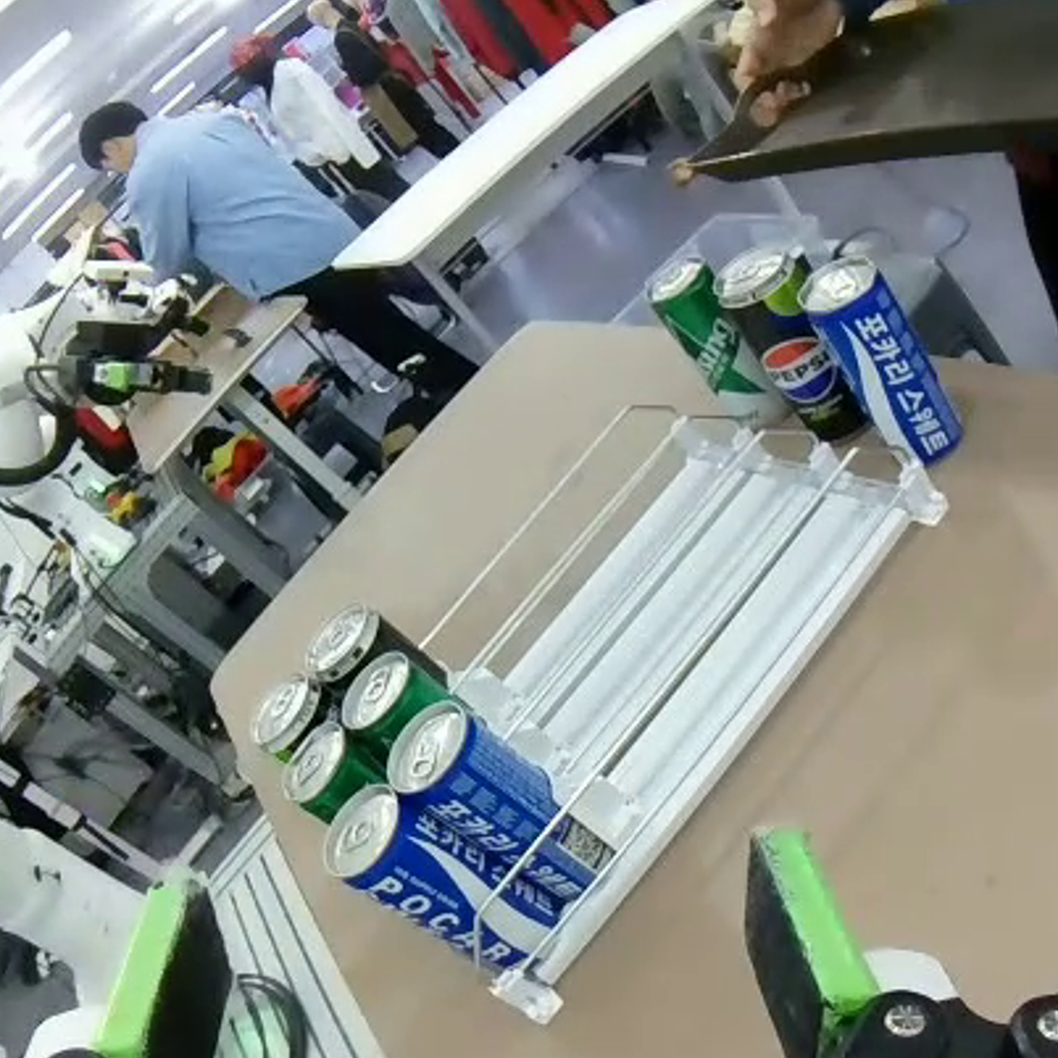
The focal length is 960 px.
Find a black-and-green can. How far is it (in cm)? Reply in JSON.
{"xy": [396, 688], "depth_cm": 51.4}
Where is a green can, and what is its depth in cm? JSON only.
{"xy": [682, 293], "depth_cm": 62.2}
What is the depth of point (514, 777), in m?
0.466
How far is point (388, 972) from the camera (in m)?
0.592
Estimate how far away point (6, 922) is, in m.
0.811
